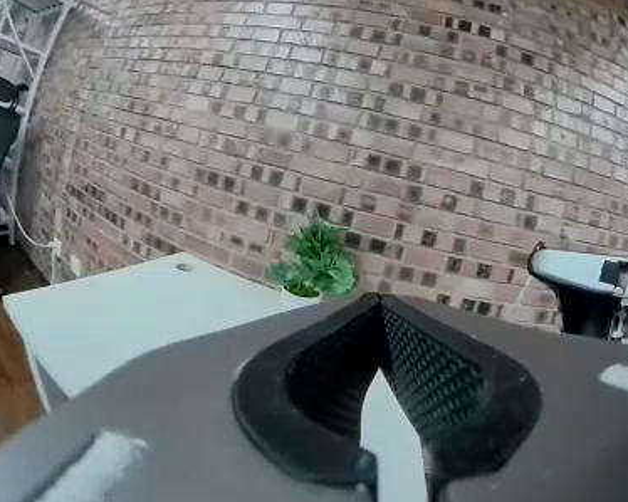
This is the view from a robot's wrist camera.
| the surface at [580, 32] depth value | 35.5cm |
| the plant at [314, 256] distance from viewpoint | 64.9cm |
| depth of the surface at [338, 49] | 64.1cm |
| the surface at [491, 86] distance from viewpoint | 53.4cm |
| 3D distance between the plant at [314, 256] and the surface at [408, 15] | 82.2cm |
